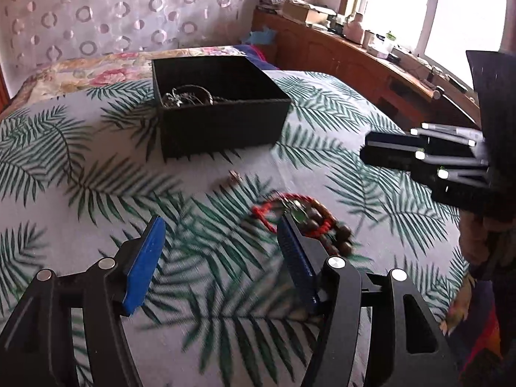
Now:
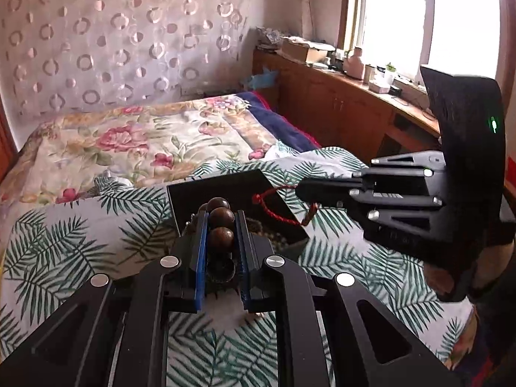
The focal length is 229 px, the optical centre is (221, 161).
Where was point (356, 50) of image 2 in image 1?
[357, 15]
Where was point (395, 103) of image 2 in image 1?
[393, 68]
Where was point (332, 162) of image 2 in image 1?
[320, 81]
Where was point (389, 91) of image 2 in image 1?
[387, 58]
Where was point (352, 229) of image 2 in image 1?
[341, 130]
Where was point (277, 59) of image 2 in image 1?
[277, 19]
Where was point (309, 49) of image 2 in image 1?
[310, 10]
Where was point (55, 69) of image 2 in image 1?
[53, 22]
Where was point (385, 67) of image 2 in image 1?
[385, 36]
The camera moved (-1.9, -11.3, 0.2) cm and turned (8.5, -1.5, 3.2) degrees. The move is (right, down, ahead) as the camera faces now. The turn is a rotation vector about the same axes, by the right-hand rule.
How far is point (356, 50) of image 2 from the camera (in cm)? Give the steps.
Same point in image 1: (357, 15)
Lens distortion: too large to triangulate
Depth ≈ 129.6 cm
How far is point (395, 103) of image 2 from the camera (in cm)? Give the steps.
Same point in image 1: (393, 68)
Lens distortion: too large to triangulate
Depth ≈ 102.9 cm
